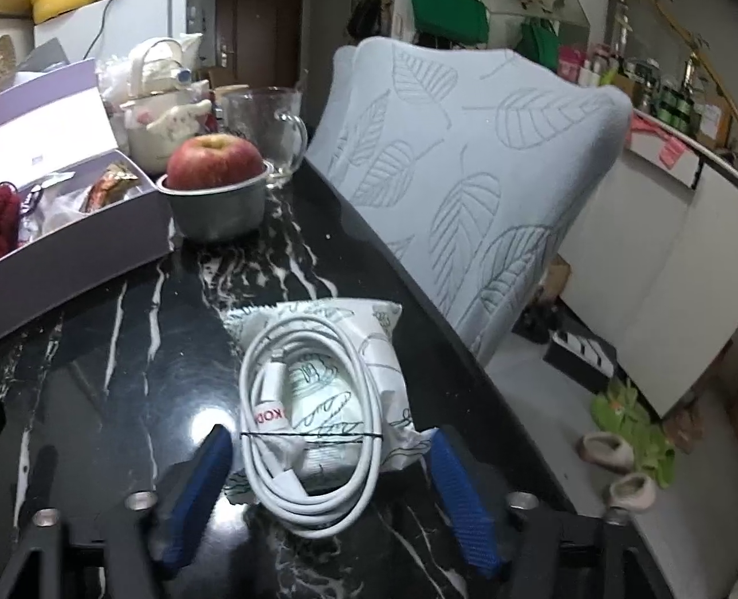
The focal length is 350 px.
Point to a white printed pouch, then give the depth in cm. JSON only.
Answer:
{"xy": [340, 390], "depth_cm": 11.0}

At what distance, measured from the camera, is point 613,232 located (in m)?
1.02

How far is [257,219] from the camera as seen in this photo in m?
0.25

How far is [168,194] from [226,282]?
7.4cm

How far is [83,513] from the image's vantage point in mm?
87

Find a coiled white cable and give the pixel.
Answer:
(311,430)

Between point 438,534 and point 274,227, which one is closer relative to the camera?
point 438,534

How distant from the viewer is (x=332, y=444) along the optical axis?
9.8 centimetres

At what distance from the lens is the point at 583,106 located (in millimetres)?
218

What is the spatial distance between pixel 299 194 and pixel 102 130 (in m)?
0.27

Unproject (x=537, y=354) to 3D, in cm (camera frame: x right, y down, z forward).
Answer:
(61.2, 18.2, 116.2)

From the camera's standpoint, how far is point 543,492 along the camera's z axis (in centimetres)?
12.8

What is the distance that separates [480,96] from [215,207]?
0.30 meters

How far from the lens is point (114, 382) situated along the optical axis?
0.14m

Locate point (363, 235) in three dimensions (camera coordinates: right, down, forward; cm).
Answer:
(-0.4, -5.1, 27.9)

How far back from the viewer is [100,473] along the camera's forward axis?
4.06 inches

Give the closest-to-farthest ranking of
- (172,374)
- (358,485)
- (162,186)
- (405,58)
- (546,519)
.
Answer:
(546,519) → (358,485) → (172,374) → (162,186) → (405,58)

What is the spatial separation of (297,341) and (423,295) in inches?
4.94
